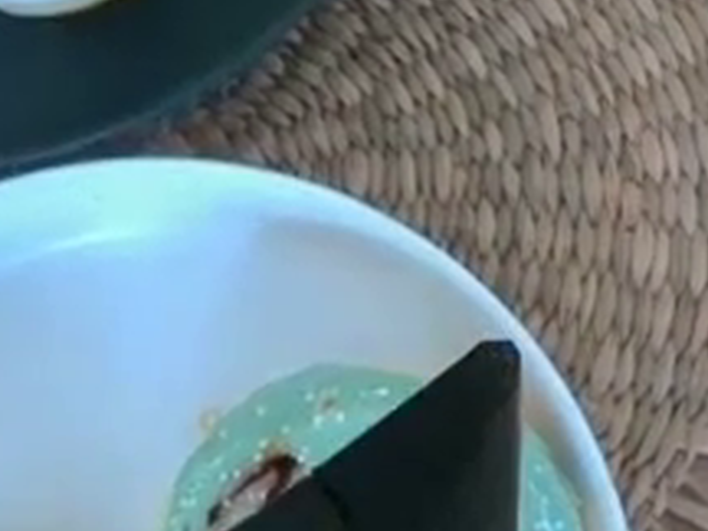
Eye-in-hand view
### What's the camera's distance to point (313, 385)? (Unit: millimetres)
I'd estimate 207 mm.

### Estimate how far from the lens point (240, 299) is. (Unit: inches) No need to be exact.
Roughly 10 in from the viewpoint.

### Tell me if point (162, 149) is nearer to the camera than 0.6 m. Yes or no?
Yes

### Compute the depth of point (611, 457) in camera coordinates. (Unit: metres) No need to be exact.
I'd estimate 0.22 m.

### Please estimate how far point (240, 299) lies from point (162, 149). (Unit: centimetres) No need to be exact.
It comes to 4 cm.

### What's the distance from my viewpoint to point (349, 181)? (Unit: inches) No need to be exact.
10 in, roughly.

